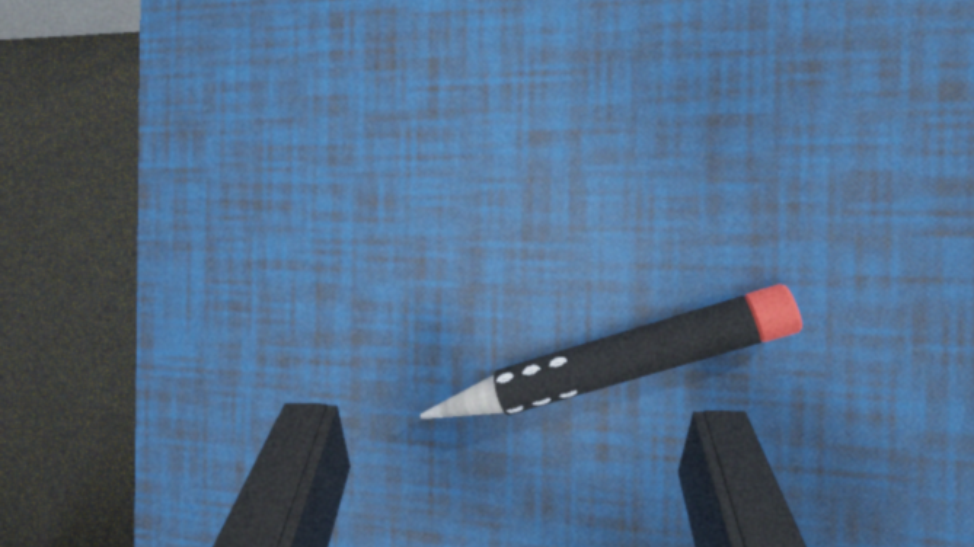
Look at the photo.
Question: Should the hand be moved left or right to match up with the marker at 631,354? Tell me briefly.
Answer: The marker at 631,354 lies to the gripper's right.

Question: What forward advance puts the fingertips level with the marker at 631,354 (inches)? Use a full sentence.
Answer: In the pointing direction, the distance still to close between the jaws and the marker at 631,354 is 1.4 inches.

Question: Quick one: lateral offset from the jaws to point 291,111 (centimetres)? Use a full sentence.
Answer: Compared with the fingertips, point 291,111 sits off to the side by 7.9 centimetres left.

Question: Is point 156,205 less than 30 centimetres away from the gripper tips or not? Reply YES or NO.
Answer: YES

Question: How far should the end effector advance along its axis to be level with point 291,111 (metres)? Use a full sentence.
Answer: Projected onto the approach axis, the distance from the fingertips to point 291,111 comes to 0.107 metres.

